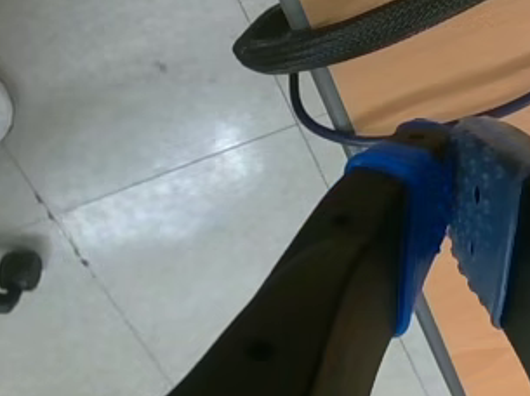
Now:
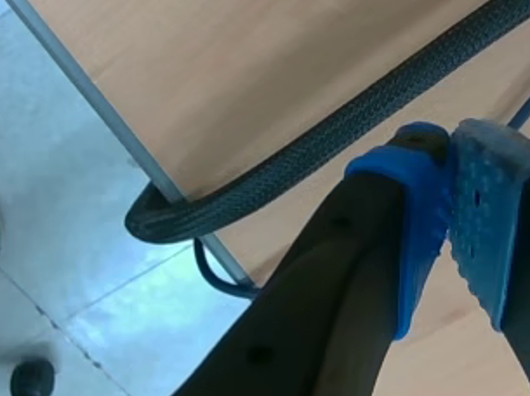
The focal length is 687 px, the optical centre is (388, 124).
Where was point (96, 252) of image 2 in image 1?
[105, 150]
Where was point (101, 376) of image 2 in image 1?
[87, 274]
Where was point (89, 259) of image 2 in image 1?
[97, 156]
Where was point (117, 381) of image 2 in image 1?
[101, 282]
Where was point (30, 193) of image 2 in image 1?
[51, 78]
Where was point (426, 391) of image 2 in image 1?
hidden
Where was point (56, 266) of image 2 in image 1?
[63, 157]
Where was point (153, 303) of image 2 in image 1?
[152, 211]
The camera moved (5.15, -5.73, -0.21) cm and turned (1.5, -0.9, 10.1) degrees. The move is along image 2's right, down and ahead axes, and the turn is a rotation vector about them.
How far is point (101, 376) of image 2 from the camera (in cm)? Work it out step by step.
Match in image 1: (87, 274)
Lens distortion: small
With the camera's turn undone = (87, 274) rotated by (-1.5, 0.9, -10.1) degrees = (130, 342)
Parallax in y = 342 - 376 = -34 px
Pixels from centre = 342 - 124 = 218 px
Depth = (focal length * move down - pixels from centre * move ahead) / parallax = (687 * (-5.73) - 218 * (-0.21)) / (-34) = (-3936.51 - (-45.78)) / (-34) = -3890.73 / (-34) = 114.4 cm
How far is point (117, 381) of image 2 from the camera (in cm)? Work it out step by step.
Match in image 1: (101, 282)
Lens distortion: small
With the camera's turn undone = (101, 282) rotated by (-1.5, 0.9, -10.1) degrees = (145, 347)
Parallax in y = 347 - 381 = -34 px
Pixels from centre = 347 - 124 = 223 px
Depth = (focal length * move down - pixels from centre * move ahead) / parallax = (687 * (-5.73) - 223 * (-0.21)) / (-34) = (-3936.51 - (-46.83)) / (-34) = -3889.68 / (-34) = 114.4 cm
